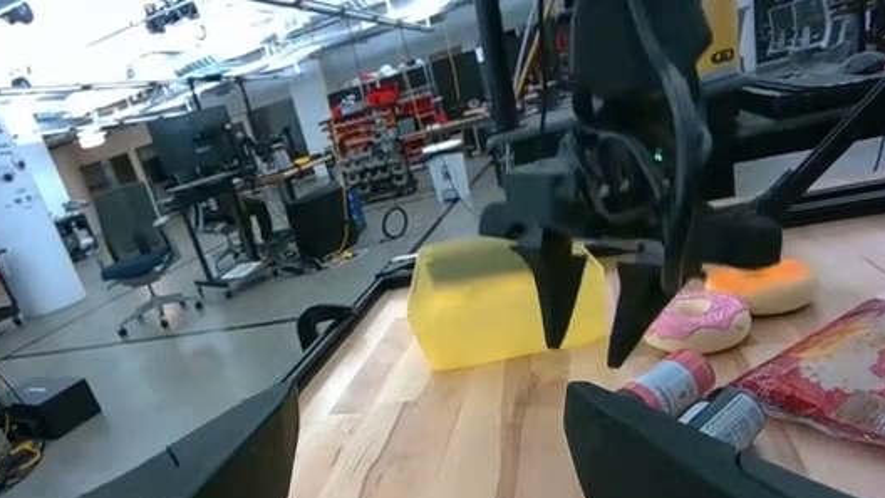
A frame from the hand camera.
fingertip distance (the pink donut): 40.3 cm
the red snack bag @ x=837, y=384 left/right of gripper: Right
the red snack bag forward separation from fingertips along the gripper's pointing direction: 20.2 cm
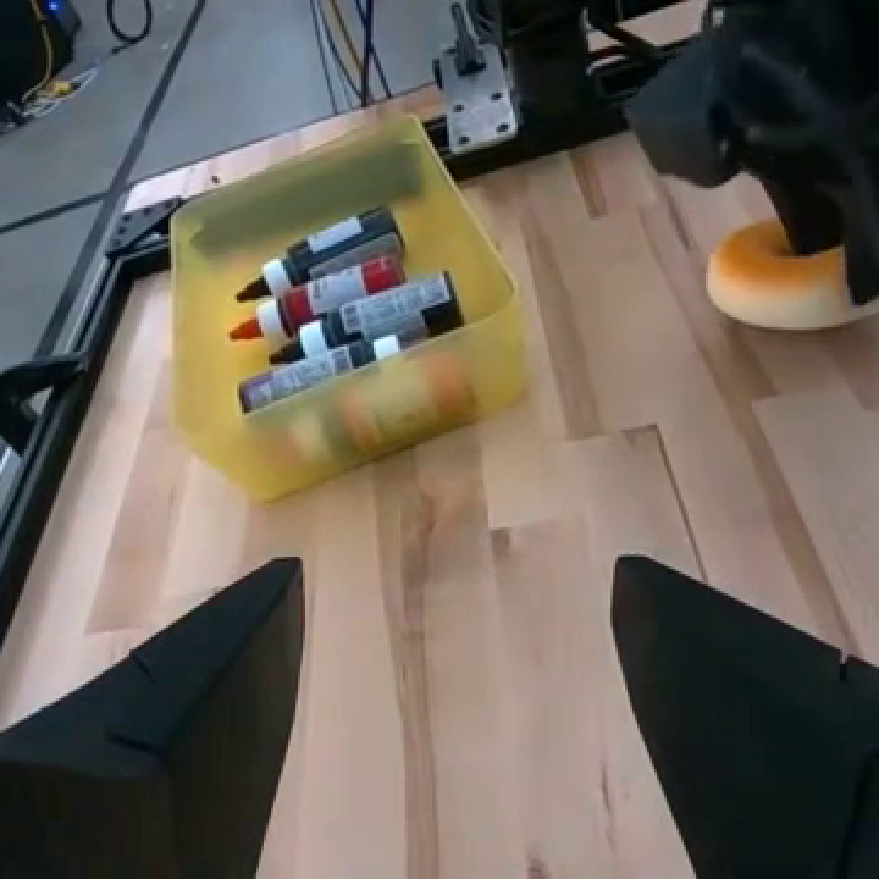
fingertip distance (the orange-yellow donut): 33.6 cm
